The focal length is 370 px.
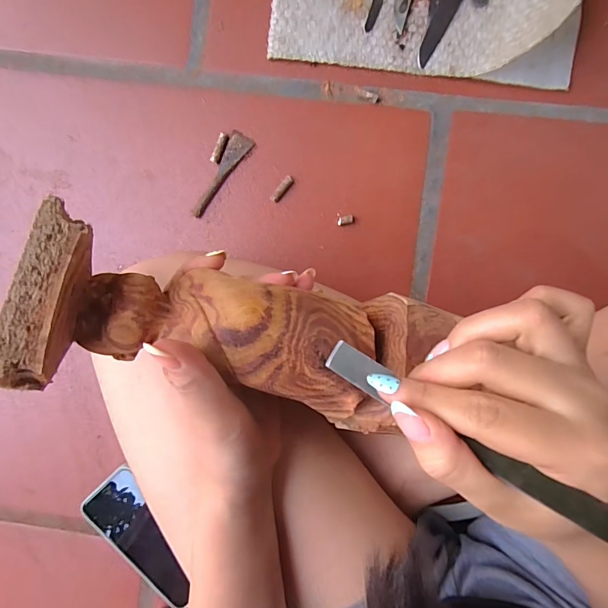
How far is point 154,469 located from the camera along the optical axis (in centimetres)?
29.9

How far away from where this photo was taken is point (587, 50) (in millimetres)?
374

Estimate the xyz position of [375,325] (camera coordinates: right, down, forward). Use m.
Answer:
(0.045, 0.014, 0.235)

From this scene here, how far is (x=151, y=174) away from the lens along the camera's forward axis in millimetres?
411

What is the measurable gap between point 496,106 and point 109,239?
436 mm

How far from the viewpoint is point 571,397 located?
15.0 cm

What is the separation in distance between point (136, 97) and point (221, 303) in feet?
1.168

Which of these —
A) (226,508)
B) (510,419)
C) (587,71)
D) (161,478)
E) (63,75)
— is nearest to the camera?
(510,419)

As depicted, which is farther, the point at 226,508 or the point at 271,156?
the point at 271,156

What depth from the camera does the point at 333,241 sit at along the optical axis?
0.396 m

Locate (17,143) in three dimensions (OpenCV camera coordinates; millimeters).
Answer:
(-324, -181, 422)

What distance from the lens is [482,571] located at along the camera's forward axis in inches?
11.78

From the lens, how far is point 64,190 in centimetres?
41.5

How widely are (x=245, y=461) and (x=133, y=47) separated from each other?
0.463m

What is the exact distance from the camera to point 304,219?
0.397 meters

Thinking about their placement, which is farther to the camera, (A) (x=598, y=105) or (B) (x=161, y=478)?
(A) (x=598, y=105)

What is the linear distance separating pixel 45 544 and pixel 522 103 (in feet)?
2.361

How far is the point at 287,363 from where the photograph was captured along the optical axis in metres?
0.185

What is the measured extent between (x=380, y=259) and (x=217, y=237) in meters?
0.177

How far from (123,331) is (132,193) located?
298 millimetres

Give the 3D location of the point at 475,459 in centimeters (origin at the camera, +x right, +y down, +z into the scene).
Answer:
(7.0, 6.3, 15.2)

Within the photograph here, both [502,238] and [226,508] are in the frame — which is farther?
[502,238]

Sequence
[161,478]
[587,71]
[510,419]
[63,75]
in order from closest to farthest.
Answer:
[510,419], [161,478], [587,71], [63,75]
